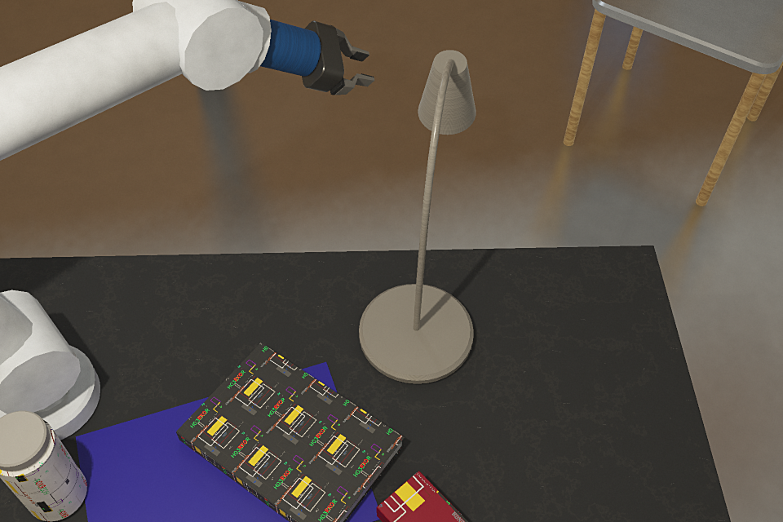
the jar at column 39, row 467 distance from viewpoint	89 cm.
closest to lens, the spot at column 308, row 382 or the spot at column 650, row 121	The spot at column 308, row 382.
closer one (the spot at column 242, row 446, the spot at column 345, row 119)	The spot at column 242, row 446.
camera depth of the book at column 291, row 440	103 cm.
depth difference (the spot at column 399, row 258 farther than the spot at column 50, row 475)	32 cm.
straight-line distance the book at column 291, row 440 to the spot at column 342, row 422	7 cm.
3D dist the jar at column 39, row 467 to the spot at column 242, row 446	23 cm.
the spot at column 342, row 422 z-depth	105 cm.
